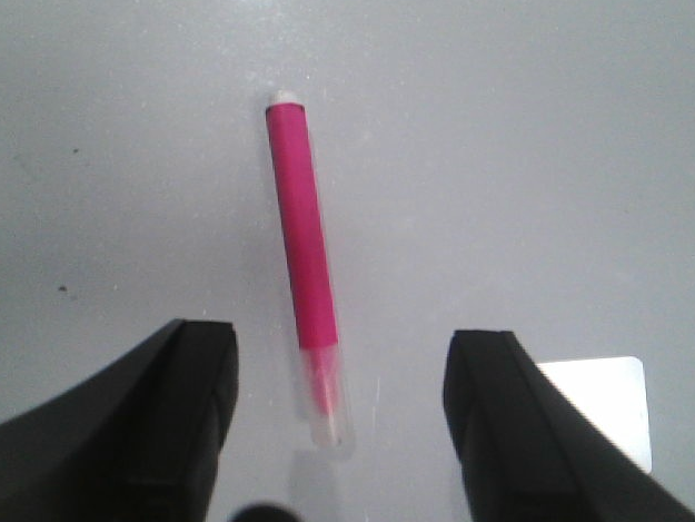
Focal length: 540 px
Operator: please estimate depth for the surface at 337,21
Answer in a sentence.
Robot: Seen from the camera, the surface at 337,21 lies at a depth of 22.5 centimeters.
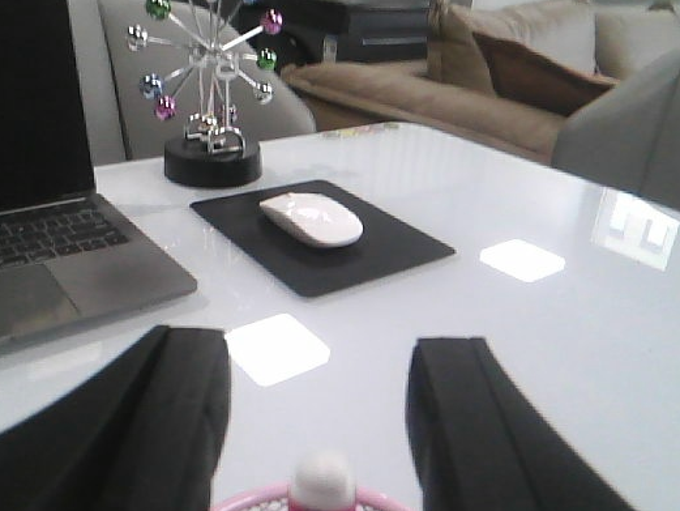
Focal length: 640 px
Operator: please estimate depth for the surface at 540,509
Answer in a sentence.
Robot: Seen from the camera, the surface at 540,509 lies at a depth of 7.5 centimeters.
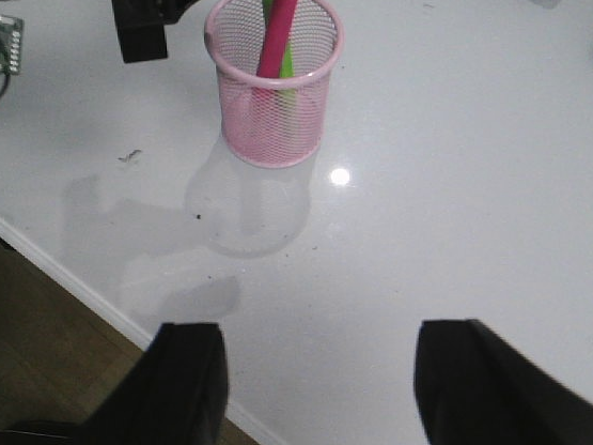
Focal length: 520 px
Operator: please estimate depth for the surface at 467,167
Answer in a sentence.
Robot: Seen from the camera, the surface at 467,167 lies at a depth of 41.8 centimeters.
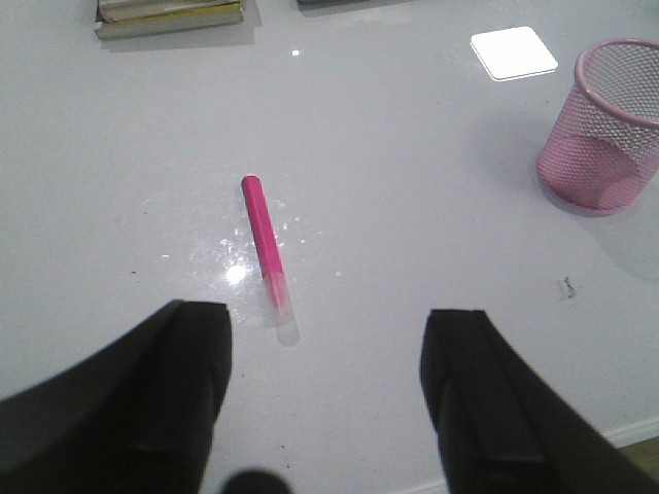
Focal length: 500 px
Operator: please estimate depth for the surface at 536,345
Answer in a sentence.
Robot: Seen from the camera, the surface at 536,345 lies at a depth of 33.7 centimeters.
